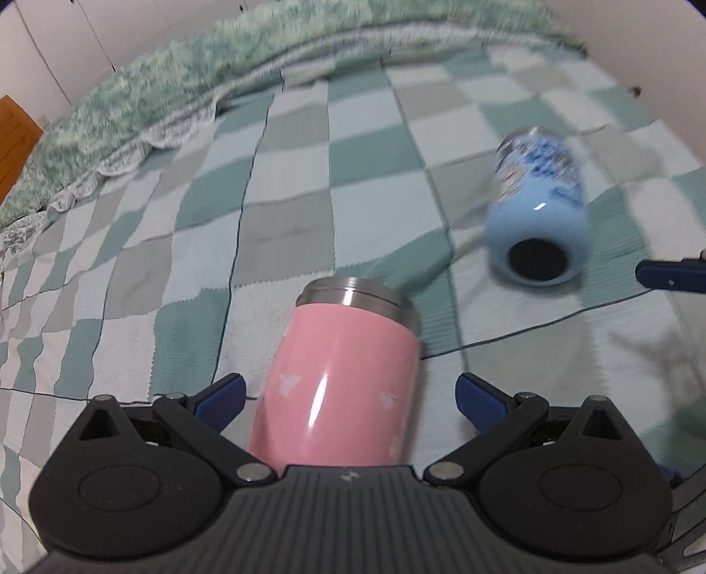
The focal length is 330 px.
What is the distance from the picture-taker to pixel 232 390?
0.128 m

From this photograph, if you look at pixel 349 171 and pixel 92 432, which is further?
pixel 349 171

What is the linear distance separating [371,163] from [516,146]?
16.9cm

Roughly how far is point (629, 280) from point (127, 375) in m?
0.468

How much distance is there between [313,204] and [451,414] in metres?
0.238

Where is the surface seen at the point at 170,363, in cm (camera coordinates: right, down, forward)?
(-16.4, 6.1, 26.0)

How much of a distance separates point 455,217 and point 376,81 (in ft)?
1.102

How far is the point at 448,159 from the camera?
1.051 ft

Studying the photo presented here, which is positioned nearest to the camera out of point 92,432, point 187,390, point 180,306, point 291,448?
point 92,432

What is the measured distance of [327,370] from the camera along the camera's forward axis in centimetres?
15.0

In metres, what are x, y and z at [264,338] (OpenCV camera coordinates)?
(-0.069, 0.034, 0.253)

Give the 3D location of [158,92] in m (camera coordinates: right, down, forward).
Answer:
(-0.454, -0.473, 0.564)

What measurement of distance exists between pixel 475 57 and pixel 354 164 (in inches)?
14.53

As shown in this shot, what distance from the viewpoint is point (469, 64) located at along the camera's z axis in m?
0.440

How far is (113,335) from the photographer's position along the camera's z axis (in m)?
0.299

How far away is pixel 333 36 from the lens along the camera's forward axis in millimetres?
473

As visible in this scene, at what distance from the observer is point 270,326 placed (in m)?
0.258

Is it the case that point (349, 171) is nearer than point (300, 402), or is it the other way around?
point (300, 402)

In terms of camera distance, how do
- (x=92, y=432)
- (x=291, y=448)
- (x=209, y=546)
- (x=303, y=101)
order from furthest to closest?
(x=303, y=101), (x=291, y=448), (x=92, y=432), (x=209, y=546)

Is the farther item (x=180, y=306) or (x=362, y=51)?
(x=362, y=51)

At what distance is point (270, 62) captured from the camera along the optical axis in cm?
49.9

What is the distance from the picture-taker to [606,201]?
0.772ft

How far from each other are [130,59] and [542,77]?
2.039 meters
